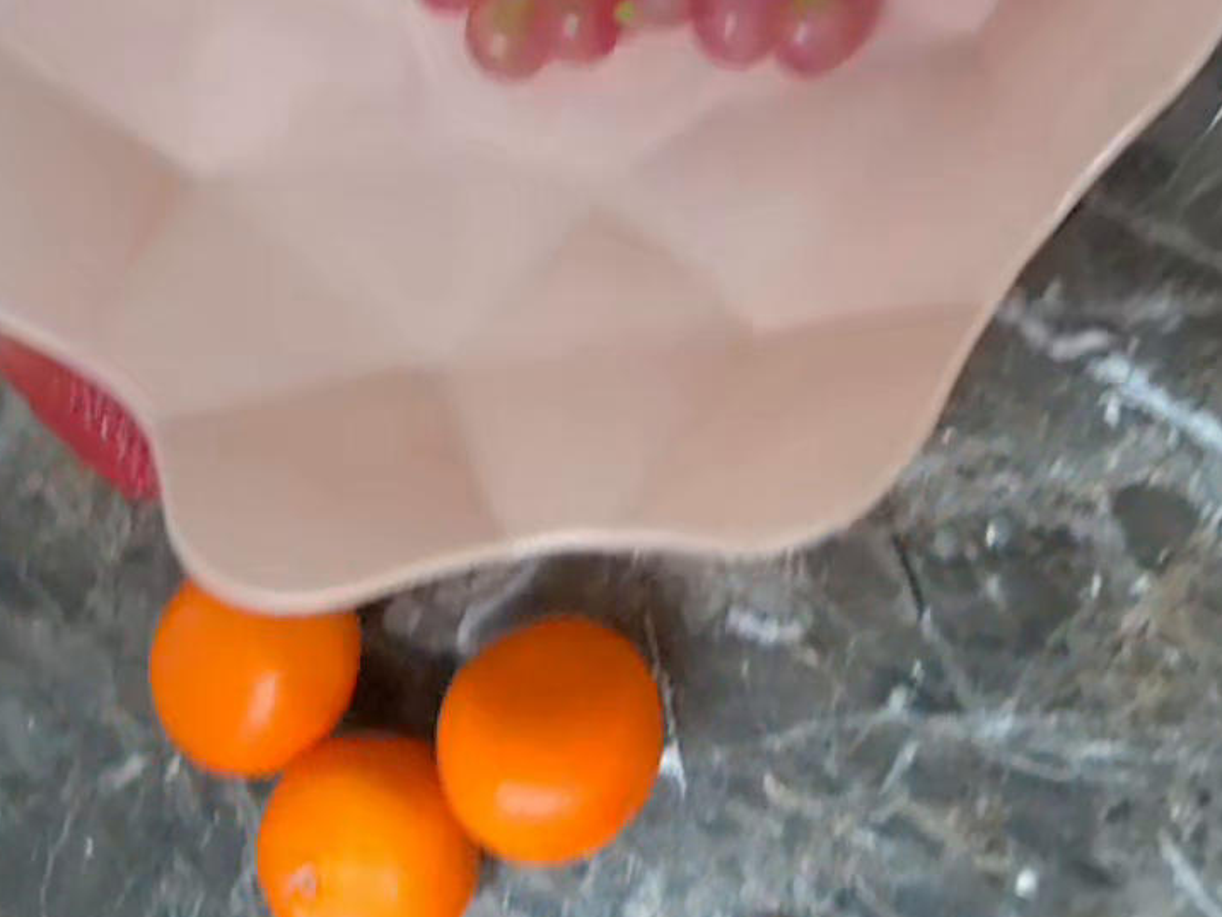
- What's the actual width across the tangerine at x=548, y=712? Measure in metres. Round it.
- 0.04 metres
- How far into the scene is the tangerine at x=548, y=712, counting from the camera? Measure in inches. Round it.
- 8 inches
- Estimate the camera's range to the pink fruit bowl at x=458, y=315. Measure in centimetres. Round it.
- 24 centimetres
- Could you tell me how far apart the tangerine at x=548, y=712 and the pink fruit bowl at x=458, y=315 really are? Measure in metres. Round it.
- 0.08 metres
